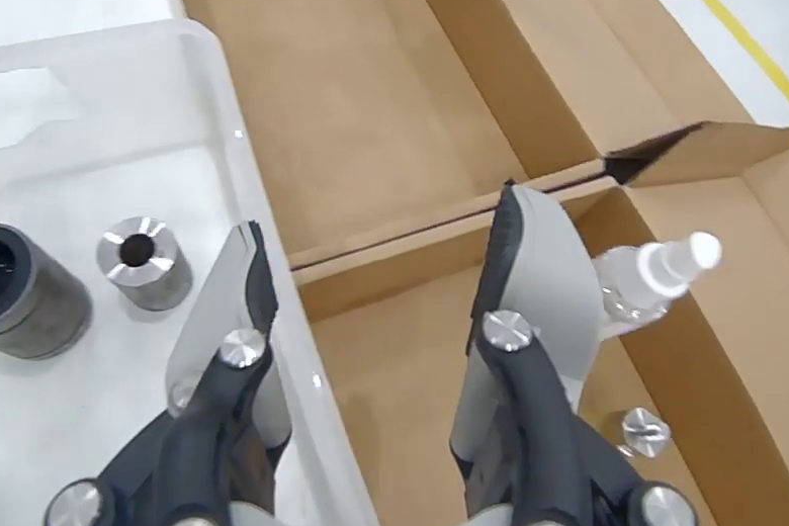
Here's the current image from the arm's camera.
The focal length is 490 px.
(1) Is a rightward sweep from the image centre the one that risks meeting the tub @ <225, 83>?
Solution: no
(2) In a mirror-image copy of this picture, where would the steel plug @ <147, 264> be relative to the black cylinder @ <5, 307>: right or left?
Solution: left
(3) If a robot that mixes up left and right were told to grab the one on the left in this view, which of the black cylinder @ <5, 307> or the steel plug @ <147, 264> would it grab?
Solution: the steel plug
